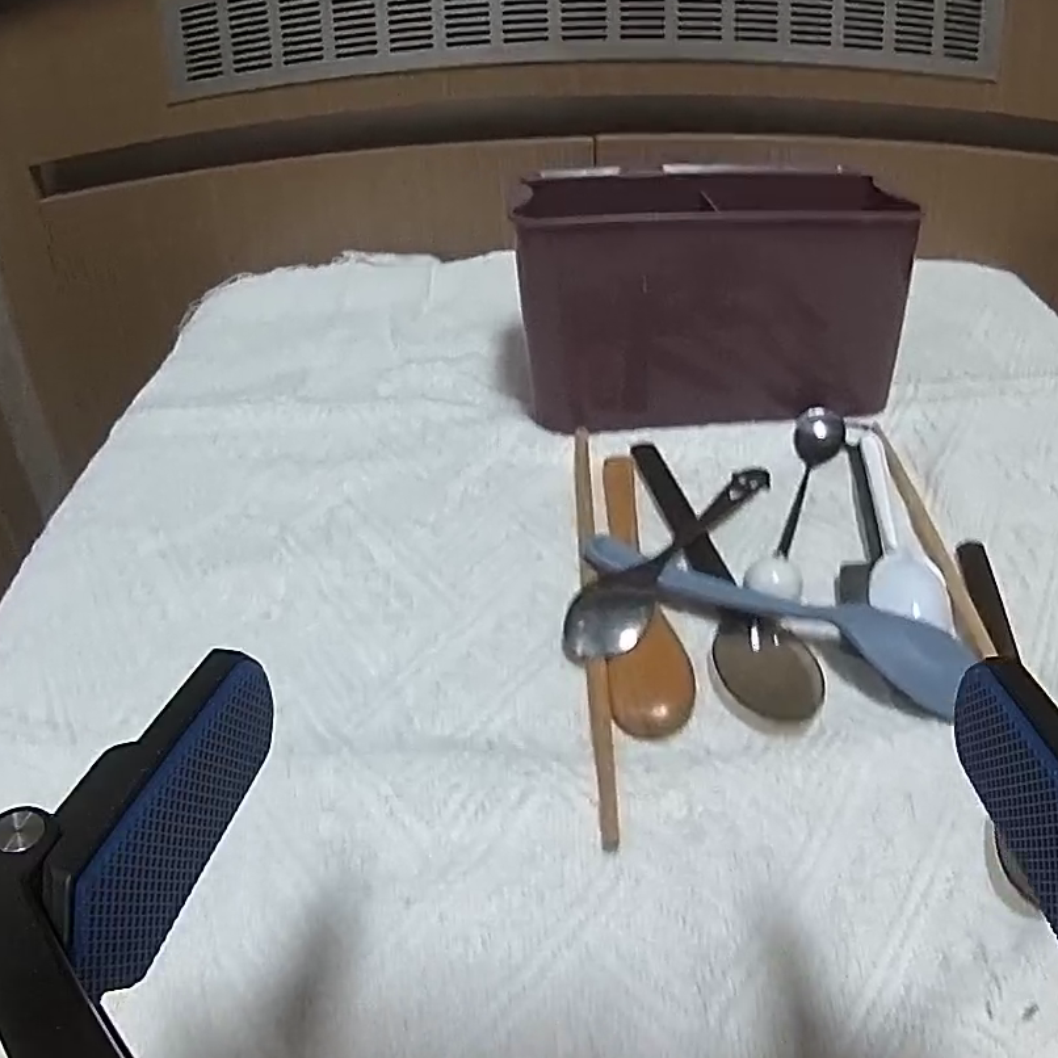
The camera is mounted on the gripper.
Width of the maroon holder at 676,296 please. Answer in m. Probably around 0.182 metres.
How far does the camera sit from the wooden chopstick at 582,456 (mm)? It's 368 millimetres away.
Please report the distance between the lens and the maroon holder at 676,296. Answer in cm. Estimated at 35.4 centimetres.
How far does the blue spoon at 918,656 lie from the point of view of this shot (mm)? Around 244 millimetres.
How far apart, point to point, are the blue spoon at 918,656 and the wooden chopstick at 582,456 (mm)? I get 179 millimetres.
